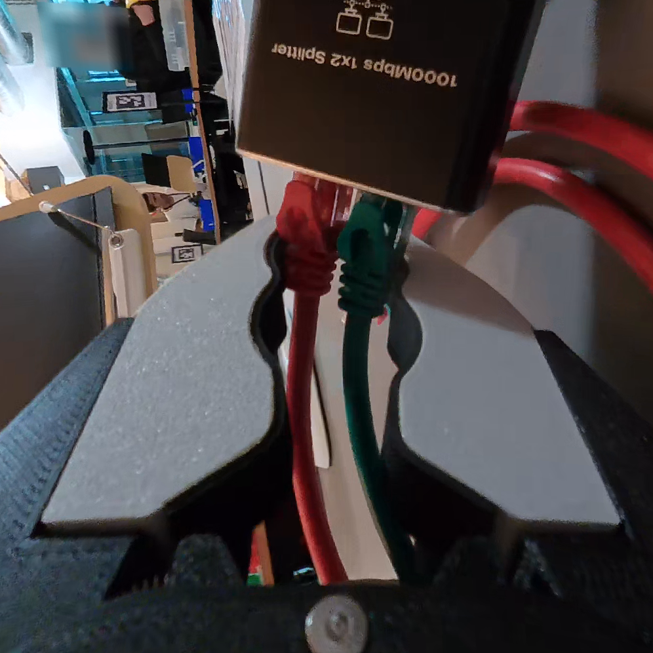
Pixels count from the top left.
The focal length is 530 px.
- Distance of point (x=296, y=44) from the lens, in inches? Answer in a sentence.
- Relative to the camera, point (x=296, y=44) sits at a depth of 3.7 in.
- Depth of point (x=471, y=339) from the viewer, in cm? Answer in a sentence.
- Point (x=471, y=339) lies at roughly 9.0 cm from the camera.
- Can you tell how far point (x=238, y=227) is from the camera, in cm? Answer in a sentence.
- In this image, the depth of point (x=238, y=227) is roughly 480.8 cm.
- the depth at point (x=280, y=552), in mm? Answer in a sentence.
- Looking through the camera, point (x=280, y=552) is about 1807 mm away.
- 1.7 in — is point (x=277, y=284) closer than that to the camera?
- No.
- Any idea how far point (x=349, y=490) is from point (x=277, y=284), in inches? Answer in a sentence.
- The estimated distance from point (x=277, y=284) to point (x=349, y=490) is 12.4 in.
